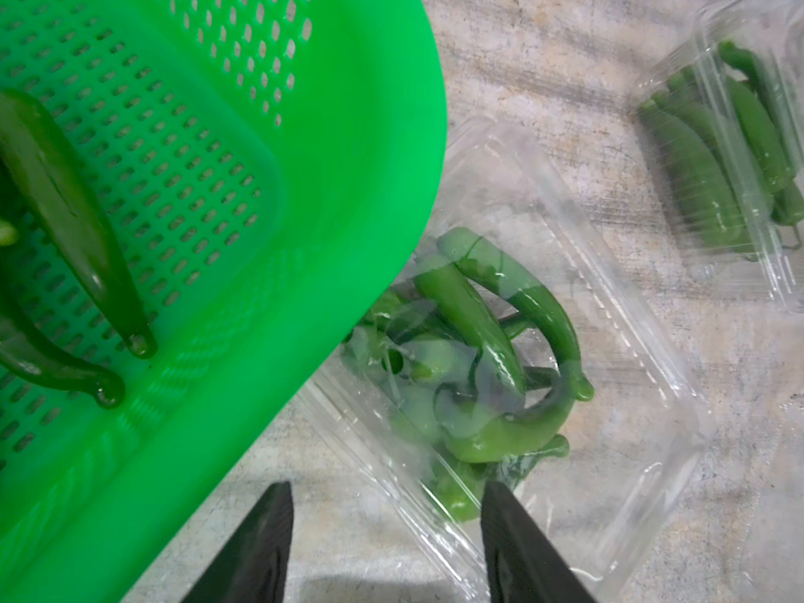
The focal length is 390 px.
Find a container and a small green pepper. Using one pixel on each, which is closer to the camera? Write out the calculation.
Container: pixel (598, 496), depth: about 23.1 cm
Small green pepper: pixel (31, 144), depth: about 13.3 cm
Compare the depths: 13.3 < 23.1
Answer: small green pepper
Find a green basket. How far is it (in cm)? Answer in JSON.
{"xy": [240, 84], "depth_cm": 16.2}
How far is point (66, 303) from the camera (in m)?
0.152
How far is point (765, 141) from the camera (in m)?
0.241
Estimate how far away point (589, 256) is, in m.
0.242
